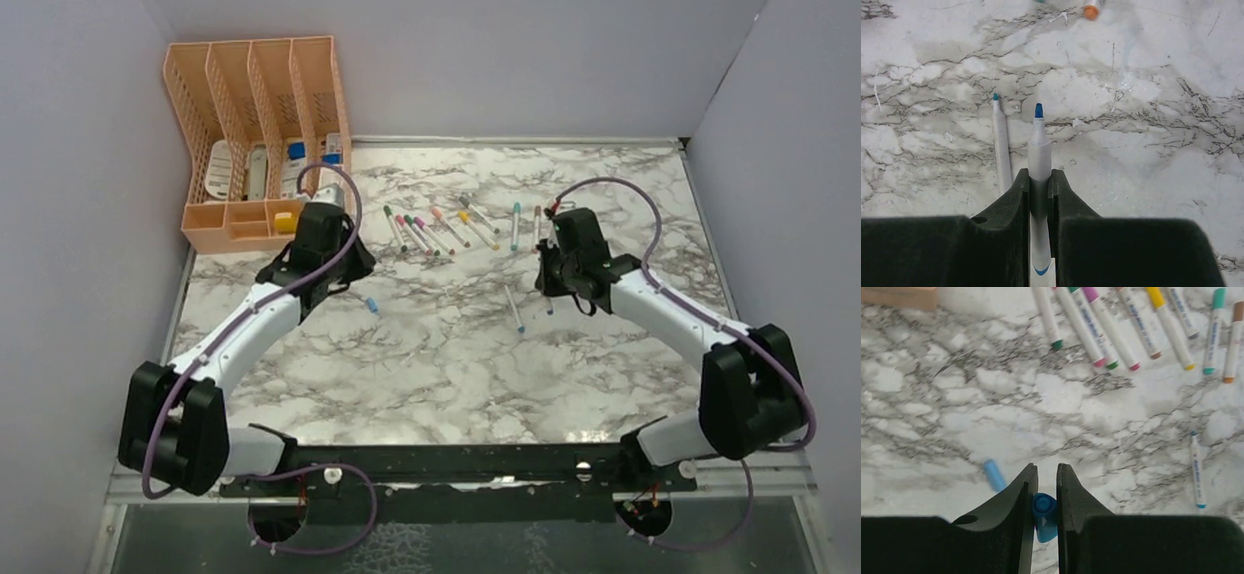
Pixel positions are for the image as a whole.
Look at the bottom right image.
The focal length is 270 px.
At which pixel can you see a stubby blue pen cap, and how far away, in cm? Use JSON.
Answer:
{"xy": [1043, 513], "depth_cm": 11.3}

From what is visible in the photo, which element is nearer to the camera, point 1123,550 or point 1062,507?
point 1123,550

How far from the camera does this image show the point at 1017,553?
0.230 feet

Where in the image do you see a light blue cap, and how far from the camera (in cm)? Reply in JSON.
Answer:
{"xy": [994, 475], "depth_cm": 25.3}

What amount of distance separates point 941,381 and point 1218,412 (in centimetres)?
37.6

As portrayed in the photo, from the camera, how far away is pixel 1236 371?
39.9cm

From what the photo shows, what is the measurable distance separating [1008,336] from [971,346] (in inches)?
1.49

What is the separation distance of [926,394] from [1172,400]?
0.294 meters

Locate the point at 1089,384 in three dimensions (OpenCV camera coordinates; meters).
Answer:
(0.042, -0.051, 0.300)

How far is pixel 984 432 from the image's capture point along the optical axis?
10.13 inches

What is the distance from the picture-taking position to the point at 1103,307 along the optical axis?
292mm

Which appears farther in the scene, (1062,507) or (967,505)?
(967,505)

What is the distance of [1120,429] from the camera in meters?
0.318

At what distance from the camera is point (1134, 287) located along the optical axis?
32.1 cm

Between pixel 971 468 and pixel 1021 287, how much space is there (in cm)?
18.5

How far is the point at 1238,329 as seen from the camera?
1.263 ft

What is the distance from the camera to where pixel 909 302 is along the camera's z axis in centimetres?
21.9

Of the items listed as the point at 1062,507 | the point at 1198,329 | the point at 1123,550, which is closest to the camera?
the point at 1123,550

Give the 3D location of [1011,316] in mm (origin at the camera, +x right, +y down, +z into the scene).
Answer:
(-40, -112, 265)
